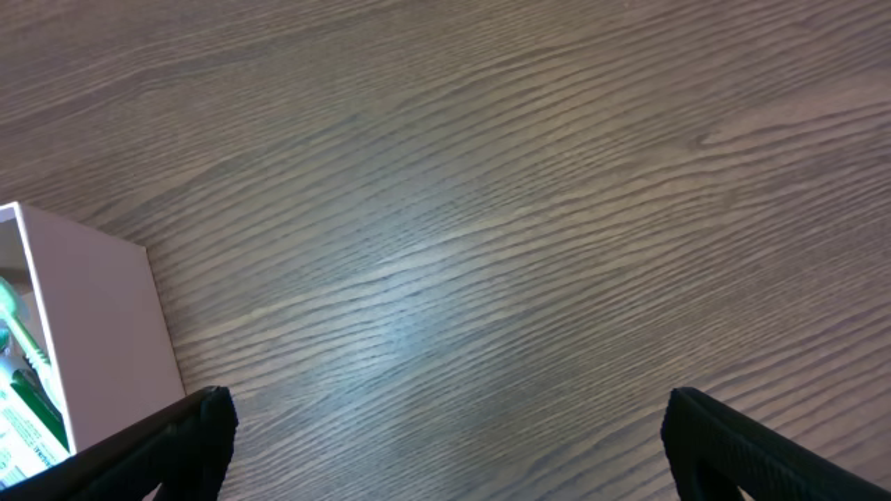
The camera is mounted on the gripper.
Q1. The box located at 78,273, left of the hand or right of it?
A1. Left

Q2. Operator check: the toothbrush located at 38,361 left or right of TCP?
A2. Left

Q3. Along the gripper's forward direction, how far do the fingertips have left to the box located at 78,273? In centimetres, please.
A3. 14.8 cm

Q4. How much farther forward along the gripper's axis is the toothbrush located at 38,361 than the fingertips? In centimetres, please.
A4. 14.4 cm

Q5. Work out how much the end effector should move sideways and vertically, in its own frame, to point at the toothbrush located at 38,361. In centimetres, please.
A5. Left by 24.4 cm, then down by 10.3 cm

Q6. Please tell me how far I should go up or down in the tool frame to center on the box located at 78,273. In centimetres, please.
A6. Down by 4.5 cm

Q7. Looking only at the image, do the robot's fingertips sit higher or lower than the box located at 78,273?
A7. Lower

